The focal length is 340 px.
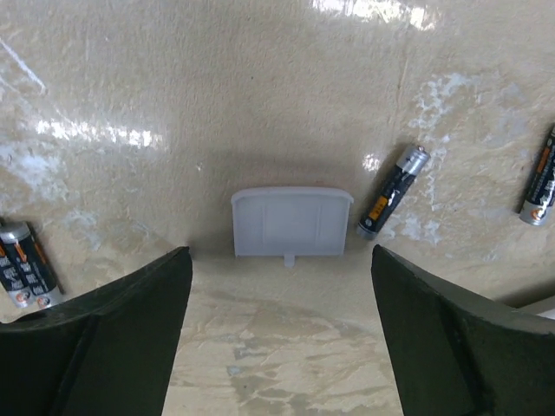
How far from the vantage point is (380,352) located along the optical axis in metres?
0.194

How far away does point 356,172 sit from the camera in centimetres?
13.9

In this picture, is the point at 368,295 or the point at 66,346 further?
the point at 368,295

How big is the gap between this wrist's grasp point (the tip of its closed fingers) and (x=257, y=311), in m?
0.042

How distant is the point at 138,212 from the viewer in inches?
5.61

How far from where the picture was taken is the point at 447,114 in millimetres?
130

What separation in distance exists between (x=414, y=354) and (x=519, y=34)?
0.374 ft

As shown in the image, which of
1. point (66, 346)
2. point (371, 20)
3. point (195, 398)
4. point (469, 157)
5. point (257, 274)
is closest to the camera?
point (66, 346)

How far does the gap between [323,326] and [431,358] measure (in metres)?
0.097

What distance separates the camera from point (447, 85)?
0.125 metres

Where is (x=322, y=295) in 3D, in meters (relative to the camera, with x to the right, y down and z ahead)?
(0.019, 0.041, 0.170)

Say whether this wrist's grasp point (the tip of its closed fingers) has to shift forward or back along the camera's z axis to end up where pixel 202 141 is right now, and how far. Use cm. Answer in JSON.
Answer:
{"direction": "back", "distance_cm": 2.0}

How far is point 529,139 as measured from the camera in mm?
136

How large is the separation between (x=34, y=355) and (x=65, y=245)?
10.8 cm

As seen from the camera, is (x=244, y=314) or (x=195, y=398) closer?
(x=244, y=314)

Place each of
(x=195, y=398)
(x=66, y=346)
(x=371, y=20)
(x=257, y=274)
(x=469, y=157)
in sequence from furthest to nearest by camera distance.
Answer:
(x=195, y=398) > (x=257, y=274) > (x=469, y=157) > (x=371, y=20) > (x=66, y=346)

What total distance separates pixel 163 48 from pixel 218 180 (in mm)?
51

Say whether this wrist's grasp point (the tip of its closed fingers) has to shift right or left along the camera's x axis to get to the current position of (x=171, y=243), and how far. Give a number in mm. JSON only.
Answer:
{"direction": "left", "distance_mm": 49}

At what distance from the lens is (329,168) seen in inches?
5.43

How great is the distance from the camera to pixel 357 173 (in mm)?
140

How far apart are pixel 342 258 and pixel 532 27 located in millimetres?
113

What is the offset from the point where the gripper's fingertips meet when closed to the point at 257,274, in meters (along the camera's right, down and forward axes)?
(-0.012, 0.011, 0.012)

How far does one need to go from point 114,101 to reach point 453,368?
0.132 m

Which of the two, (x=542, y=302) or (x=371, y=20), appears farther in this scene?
(x=542, y=302)

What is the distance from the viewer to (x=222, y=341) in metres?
0.182

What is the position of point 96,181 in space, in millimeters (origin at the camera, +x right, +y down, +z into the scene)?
(-75, -13, 135)

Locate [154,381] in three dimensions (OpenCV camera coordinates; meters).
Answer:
(-0.041, 0.053, 0.107)
